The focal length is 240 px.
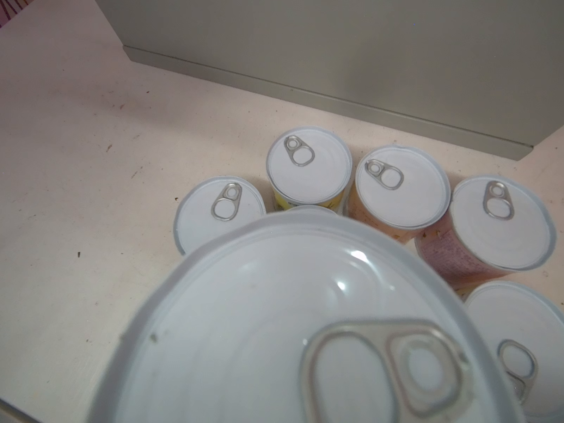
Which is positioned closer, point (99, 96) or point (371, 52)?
point (371, 52)

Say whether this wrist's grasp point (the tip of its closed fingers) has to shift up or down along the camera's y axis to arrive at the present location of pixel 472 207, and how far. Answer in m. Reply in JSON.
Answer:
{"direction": "up", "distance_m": 0.053}

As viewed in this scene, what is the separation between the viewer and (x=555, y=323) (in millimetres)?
147

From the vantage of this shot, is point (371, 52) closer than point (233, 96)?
Yes

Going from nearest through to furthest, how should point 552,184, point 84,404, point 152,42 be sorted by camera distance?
point 84,404
point 552,184
point 152,42

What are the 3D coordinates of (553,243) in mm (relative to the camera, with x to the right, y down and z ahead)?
(198, 21, 165)

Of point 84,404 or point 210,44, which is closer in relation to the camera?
point 84,404

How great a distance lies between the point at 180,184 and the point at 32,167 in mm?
191

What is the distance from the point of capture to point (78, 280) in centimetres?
24.4

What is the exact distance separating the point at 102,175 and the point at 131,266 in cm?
12.0

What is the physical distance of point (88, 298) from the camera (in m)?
0.236

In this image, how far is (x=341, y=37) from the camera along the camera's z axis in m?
0.226

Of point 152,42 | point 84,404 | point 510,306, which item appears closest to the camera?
point 510,306

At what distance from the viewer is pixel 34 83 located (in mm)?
360

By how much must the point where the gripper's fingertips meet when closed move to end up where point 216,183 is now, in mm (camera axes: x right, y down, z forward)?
(-58, -73, 110)

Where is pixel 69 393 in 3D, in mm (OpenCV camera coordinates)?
(-180, 144, 207)

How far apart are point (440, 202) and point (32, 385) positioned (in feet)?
1.216

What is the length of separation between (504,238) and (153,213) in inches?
12.64

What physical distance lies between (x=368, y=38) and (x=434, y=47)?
0.188 ft

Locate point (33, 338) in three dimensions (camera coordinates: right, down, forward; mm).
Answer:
(-228, 110, 226)

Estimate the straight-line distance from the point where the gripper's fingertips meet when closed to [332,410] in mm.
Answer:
60

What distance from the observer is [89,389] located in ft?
0.678

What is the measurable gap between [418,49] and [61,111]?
1.452 ft

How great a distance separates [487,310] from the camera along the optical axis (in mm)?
153

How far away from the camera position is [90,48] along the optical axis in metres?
0.383

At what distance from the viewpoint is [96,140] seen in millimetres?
311

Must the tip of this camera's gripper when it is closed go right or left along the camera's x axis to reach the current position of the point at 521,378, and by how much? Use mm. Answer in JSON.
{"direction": "right", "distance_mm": 143}
